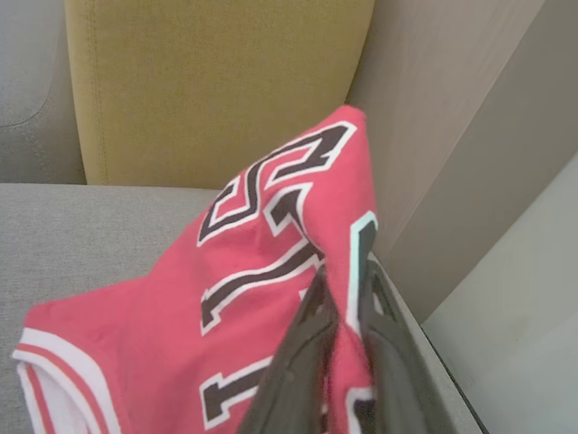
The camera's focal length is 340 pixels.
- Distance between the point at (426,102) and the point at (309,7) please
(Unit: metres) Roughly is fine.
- about 0.16 metres
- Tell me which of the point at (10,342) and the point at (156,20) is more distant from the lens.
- the point at (156,20)
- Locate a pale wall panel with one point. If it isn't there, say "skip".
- (450,138)
